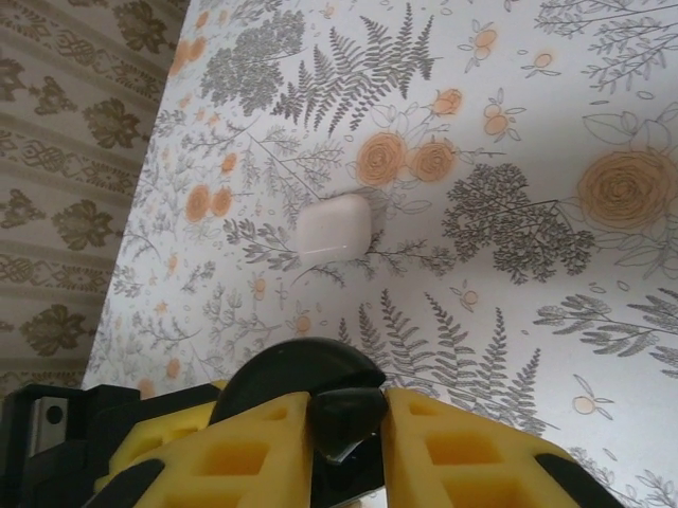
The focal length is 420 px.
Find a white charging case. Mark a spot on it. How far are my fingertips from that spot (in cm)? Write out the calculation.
Where the fingertips would meet: pixel (347, 411), depth: about 9.3 cm
White charging case: pixel (334, 228), depth: about 27.8 cm
Forward = object depth - fingertip depth = 27.8 - 9.3 = 18.5 cm
Right of the fingertips: about -0.6 cm
Down from the fingertips: about -5.3 cm
Straight-line distance = sqrt(forward^2 + right^2 + down^2) = sqrt(18.5^2 + (-0.6)^2 + (-5.3)^2) = 19.3 cm
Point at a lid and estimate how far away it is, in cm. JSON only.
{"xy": [297, 370], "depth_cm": 9.6}
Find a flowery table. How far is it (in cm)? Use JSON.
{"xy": [552, 127], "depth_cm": 22.3}
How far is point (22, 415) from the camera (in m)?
0.133
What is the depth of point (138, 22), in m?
0.562
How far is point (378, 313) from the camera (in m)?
0.266
